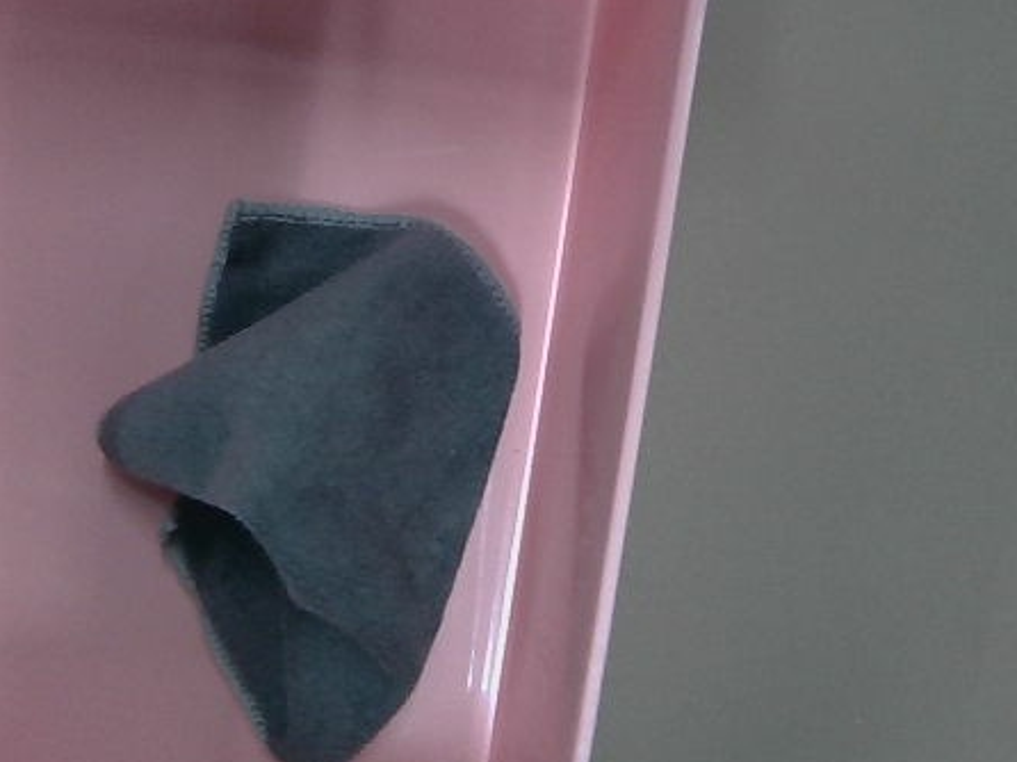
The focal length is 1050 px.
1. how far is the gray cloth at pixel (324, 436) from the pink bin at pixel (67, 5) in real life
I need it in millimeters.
164
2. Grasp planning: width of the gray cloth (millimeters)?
122
